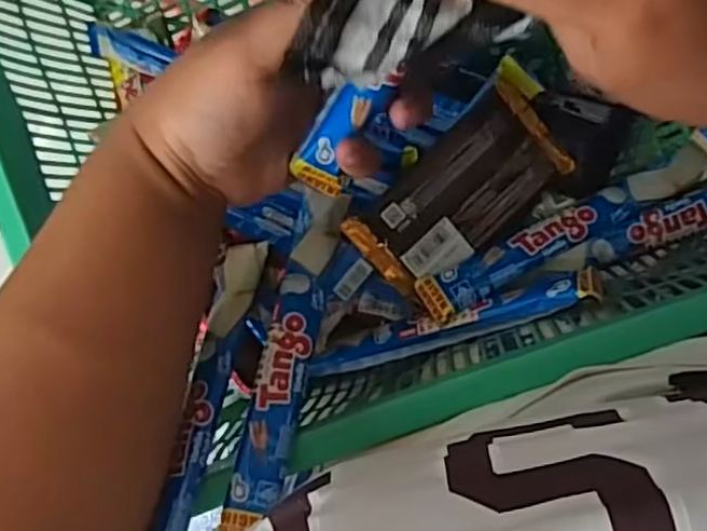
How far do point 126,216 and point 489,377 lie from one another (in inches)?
6.86

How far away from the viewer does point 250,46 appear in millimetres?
269

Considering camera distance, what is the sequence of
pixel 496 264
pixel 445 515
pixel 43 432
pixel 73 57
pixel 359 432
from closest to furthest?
1. pixel 445 515
2. pixel 43 432
3. pixel 359 432
4. pixel 496 264
5. pixel 73 57

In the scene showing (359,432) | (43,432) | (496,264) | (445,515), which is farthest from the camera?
(496,264)

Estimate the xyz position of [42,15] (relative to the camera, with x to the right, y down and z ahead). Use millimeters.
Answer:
(-181, -146, 436)

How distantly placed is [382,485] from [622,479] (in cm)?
7.6

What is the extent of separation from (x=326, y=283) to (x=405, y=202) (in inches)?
2.37

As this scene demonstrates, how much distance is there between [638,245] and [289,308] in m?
0.196

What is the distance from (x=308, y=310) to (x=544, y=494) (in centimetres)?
19.8

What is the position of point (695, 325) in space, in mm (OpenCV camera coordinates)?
(152, 27, 314)

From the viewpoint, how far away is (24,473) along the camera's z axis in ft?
0.896

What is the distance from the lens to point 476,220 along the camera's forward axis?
39.2 cm

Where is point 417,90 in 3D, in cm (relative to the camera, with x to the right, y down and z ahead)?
(2.8, -7.7, 31.6)

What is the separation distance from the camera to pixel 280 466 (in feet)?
1.096

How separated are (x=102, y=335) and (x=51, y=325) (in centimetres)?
1.9

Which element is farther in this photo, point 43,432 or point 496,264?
point 496,264

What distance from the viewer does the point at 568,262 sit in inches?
15.78

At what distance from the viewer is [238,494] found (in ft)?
1.071

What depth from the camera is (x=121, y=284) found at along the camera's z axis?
0.971 feet

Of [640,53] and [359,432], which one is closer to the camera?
[640,53]

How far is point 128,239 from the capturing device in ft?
0.970

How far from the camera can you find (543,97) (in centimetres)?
39.9

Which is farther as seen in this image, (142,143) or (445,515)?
(142,143)
